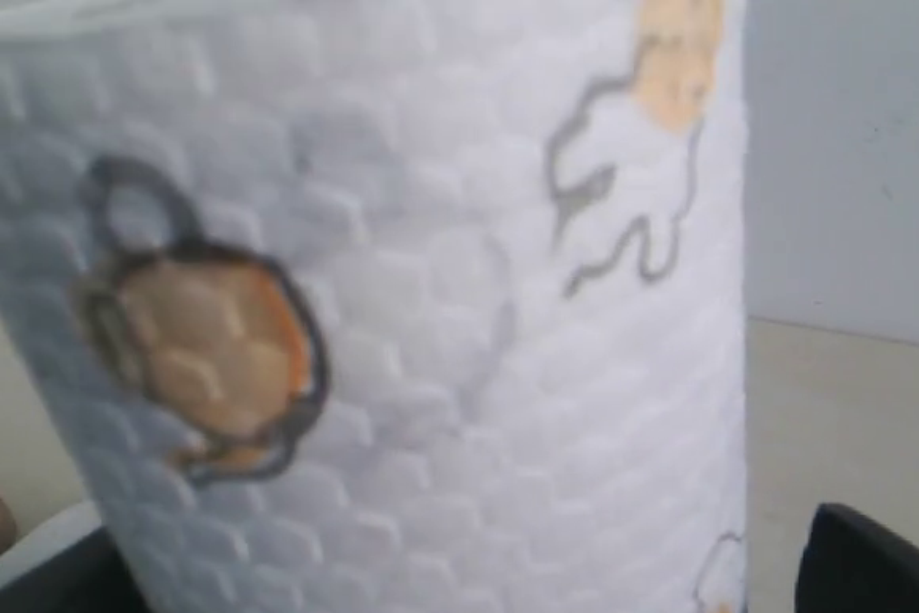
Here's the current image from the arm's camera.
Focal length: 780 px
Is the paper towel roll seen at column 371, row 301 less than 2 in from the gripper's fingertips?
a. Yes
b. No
b. No
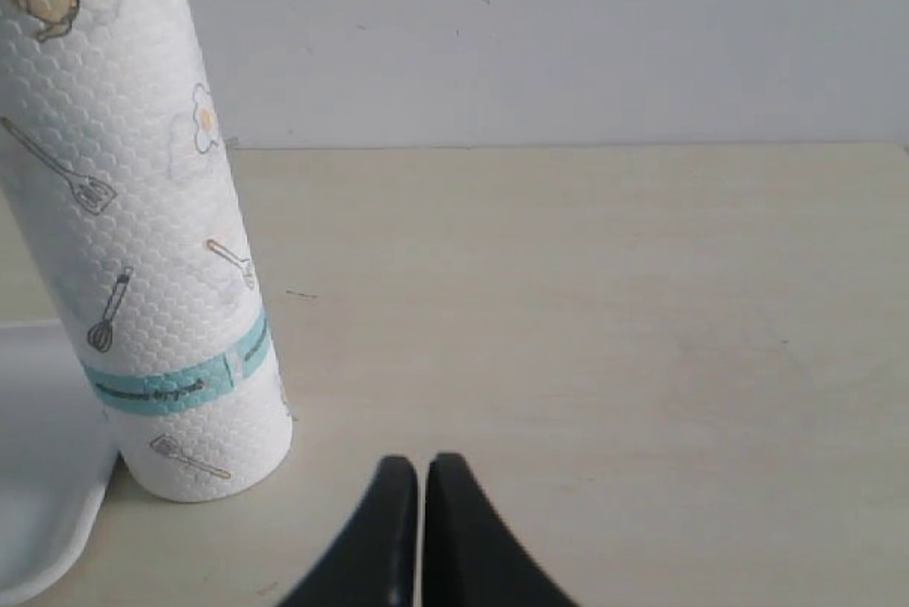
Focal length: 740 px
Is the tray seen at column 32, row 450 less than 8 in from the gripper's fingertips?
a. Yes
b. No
b. No
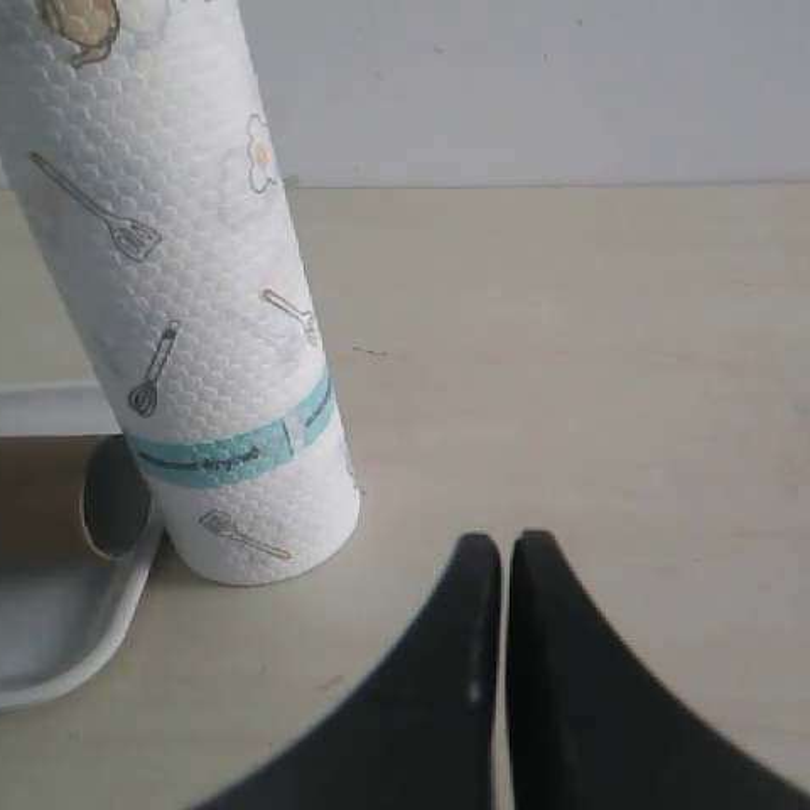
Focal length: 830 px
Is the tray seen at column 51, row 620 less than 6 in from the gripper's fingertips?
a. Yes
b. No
b. No
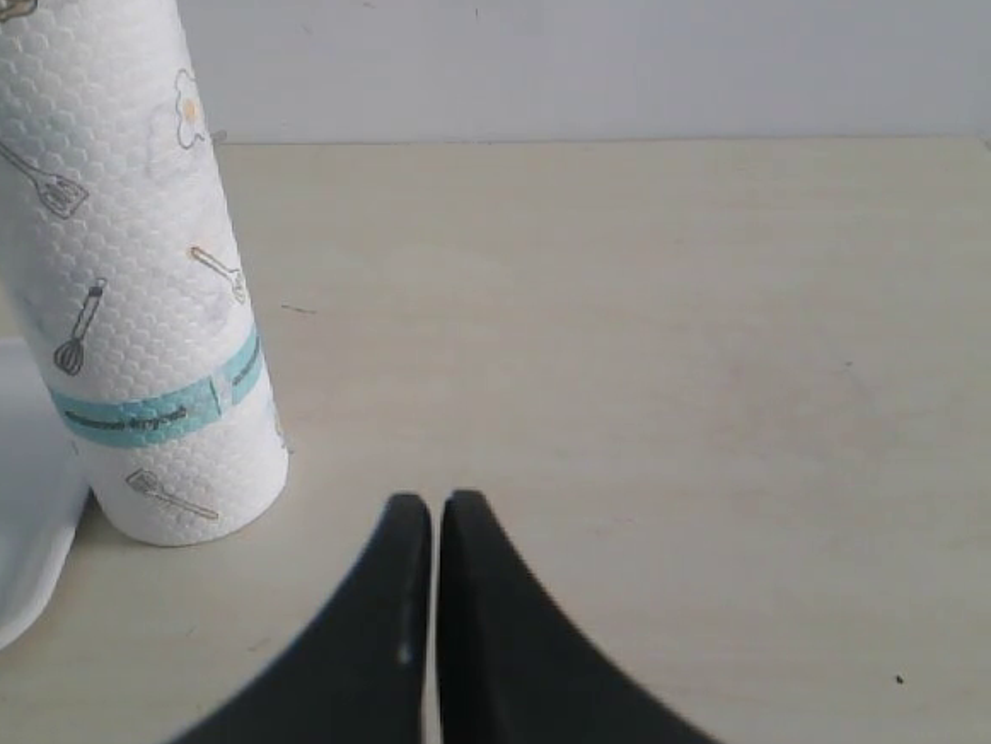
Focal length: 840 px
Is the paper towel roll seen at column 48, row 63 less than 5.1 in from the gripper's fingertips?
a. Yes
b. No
b. No
